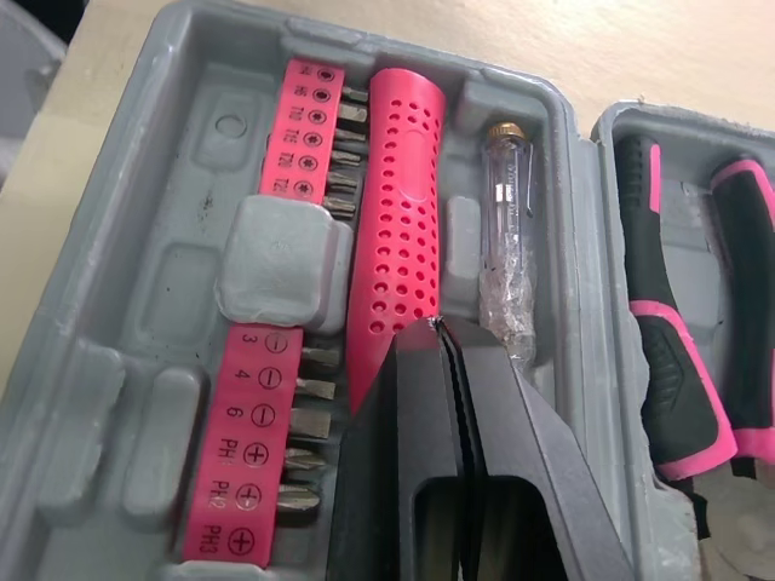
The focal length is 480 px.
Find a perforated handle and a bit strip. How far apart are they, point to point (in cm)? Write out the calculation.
Perforated handle: pixel (394, 218), depth ≈ 11.9 cm
Bit strip: pixel (274, 398), depth ≈ 10.0 cm
Difference across the image ≈ 4.8 cm
Depth difference = 11.9 − 10.0 = 1.9 cm
Total distance = √(difference across the image² + depth difference²) = √(4.8² + 1.9²) = 5.2 cm
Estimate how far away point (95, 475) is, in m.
0.092
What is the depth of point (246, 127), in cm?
13.1
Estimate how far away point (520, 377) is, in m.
0.072
